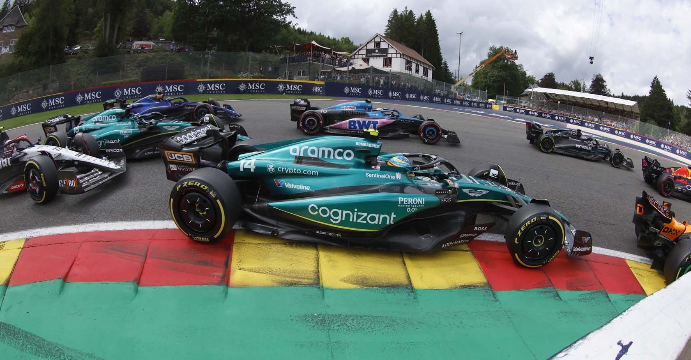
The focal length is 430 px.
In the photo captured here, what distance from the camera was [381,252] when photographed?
235 inches

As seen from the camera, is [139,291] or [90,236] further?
[90,236]

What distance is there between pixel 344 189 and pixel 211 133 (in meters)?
2.56

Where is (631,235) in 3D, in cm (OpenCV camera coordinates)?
(548, 106, 815)

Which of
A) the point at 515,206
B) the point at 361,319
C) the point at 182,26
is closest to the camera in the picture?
the point at 361,319

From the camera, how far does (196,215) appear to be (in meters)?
5.60

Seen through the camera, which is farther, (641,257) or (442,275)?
(641,257)

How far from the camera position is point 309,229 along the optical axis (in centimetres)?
577

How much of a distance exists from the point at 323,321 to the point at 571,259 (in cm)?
421

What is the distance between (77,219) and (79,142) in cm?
278

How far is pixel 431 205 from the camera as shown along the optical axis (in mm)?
5813

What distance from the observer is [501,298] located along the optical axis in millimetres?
5299

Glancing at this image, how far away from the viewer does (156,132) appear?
989cm

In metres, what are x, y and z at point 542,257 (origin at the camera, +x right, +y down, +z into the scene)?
(2.75, 1.08, 5.93)

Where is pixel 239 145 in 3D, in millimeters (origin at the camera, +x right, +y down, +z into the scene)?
(-1750, -575, 7085)

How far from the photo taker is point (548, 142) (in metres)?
14.6

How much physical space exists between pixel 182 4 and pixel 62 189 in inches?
1905

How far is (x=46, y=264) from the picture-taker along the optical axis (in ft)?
17.1

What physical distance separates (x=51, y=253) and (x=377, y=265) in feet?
13.7

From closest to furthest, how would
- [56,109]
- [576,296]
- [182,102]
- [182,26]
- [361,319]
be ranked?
[361,319] → [576,296] → [182,102] → [56,109] → [182,26]

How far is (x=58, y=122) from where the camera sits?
11.4 meters

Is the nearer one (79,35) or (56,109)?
(56,109)

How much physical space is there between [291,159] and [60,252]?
318 centimetres
